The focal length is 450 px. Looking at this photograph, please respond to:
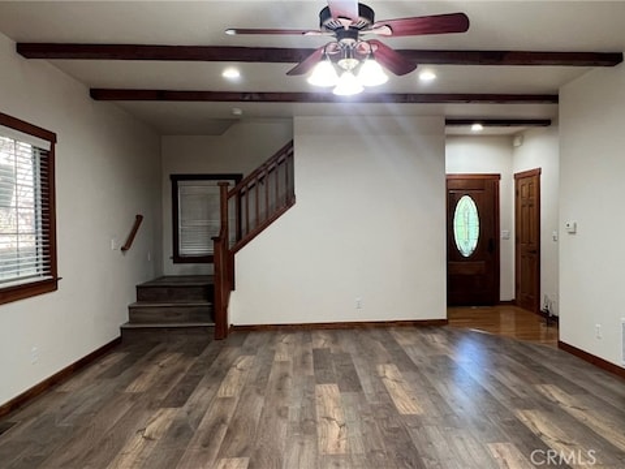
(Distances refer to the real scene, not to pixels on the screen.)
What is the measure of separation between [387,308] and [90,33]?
14.1ft

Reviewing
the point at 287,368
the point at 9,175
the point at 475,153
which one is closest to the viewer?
the point at 9,175

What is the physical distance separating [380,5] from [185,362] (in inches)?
141

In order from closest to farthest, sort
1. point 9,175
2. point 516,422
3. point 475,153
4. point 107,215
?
point 516,422 < point 9,175 < point 107,215 < point 475,153

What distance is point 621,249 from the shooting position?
3.69 metres

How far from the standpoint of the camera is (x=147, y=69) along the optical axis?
414 centimetres

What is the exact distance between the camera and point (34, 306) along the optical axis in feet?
12.3

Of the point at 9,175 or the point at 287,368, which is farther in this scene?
the point at 287,368

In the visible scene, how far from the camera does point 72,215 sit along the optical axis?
14.5 ft

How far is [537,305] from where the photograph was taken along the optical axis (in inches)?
255

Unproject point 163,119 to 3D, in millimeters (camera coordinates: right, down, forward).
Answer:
(-1924, -1497, 6037)

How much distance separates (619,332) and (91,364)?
488 centimetres

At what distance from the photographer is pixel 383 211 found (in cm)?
583

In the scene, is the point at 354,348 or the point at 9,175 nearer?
the point at 9,175

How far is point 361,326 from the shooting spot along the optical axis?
584 cm

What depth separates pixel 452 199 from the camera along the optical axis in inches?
285

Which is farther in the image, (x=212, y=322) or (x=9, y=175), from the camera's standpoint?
(x=212, y=322)

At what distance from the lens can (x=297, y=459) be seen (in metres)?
2.58

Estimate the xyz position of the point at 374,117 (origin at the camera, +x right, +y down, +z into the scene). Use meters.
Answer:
(0.80, -1.49, 5.76)

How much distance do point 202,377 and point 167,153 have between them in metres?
4.07

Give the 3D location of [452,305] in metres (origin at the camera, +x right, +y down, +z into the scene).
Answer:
(2.28, 1.15, 7.23)

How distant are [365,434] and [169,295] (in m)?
3.79

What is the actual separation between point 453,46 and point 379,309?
3397mm
